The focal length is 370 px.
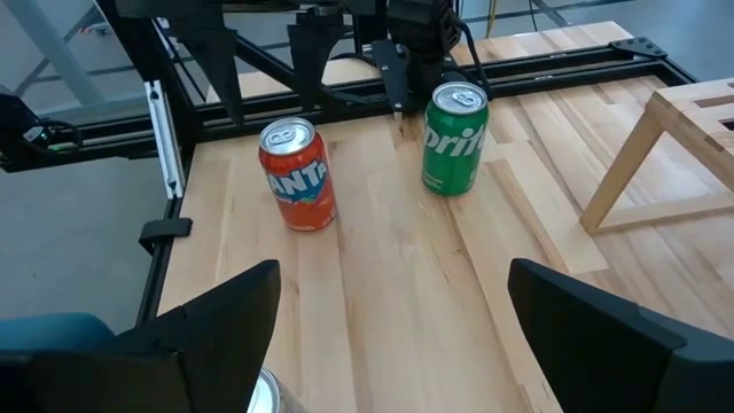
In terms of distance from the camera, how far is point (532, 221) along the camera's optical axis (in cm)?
42.2

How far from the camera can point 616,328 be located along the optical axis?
6.7 cm

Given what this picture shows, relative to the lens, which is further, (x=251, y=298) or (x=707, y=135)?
(x=707, y=135)

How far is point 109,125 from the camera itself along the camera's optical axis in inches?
22.69

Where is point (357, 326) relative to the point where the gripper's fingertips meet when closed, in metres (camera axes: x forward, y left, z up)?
(0.250, 0.017, -0.095)

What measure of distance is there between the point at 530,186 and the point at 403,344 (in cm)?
25.4

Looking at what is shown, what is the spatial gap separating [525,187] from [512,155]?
5.8 centimetres

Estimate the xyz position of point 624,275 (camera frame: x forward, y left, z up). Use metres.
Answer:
(0.371, -0.263, -0.067)

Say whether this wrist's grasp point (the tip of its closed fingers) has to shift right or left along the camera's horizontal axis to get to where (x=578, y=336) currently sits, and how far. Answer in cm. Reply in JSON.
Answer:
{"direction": "right", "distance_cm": 3.5}

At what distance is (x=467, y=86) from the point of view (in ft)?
1.27

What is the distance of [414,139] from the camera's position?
0.53m

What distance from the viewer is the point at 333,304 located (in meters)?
0.38

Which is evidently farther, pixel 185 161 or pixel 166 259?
pixel 185 161

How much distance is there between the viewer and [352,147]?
1.732ft

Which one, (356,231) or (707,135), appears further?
(356,231)

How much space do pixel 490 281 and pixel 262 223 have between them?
26.9cm

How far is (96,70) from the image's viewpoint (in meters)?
2.53

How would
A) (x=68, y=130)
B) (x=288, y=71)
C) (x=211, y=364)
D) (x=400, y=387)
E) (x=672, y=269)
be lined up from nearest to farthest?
(x=211, y=364) < (x=400, y=387) < (x=672, y=269) < (x=288, y=71) < (x=68, y=130)

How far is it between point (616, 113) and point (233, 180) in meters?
0.55

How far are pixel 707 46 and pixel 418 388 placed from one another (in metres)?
2.88

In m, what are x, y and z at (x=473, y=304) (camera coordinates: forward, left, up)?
(0.364, -0.107, -0.094)

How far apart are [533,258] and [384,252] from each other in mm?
158

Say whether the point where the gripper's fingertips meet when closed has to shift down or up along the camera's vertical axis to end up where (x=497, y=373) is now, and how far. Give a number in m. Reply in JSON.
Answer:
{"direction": "down", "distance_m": 0.125}

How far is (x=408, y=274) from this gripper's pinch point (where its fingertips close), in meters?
0.29

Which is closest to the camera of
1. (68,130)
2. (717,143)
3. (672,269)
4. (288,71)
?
(717,143)

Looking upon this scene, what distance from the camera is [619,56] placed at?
0.60 metres

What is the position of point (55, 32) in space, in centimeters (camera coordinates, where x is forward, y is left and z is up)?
(201.5, 168.3, 96.5)
